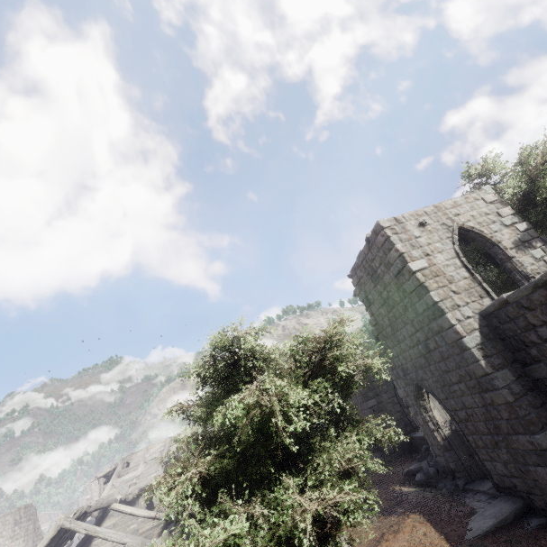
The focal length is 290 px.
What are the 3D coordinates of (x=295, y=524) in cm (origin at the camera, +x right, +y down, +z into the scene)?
(35, 403, 470)

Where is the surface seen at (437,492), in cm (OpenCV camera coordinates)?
(671, 895, 1186)

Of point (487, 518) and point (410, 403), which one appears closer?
point (487, 518)

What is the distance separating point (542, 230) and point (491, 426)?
8.21 meters

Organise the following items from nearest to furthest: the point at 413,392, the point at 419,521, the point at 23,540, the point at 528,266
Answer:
1. the point at 419,521
2. the point at 528,266
3. the point at 413,392
4. the point at 23,540

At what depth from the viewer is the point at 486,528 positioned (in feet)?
27.7

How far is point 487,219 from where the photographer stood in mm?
11663

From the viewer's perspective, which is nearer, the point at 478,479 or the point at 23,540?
the point at 478,479

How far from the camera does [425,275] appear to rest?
33.3 feet

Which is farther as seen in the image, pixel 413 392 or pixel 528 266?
pixel 413 392

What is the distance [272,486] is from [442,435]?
8921mm

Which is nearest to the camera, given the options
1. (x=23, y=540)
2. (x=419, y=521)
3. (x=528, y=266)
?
(x=419, y=521)

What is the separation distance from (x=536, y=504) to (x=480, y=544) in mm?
2176

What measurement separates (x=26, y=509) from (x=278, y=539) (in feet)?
144

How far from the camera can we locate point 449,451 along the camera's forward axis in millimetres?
11789

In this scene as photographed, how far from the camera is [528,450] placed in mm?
8136

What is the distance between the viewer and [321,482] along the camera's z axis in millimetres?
5912

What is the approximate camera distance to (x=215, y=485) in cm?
640

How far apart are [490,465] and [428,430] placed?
289 cm

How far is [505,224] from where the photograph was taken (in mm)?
11517

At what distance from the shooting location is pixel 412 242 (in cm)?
1085

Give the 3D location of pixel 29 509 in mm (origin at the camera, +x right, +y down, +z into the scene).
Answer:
(-26697, 25764, 32477)

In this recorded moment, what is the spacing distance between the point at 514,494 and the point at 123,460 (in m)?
31.4
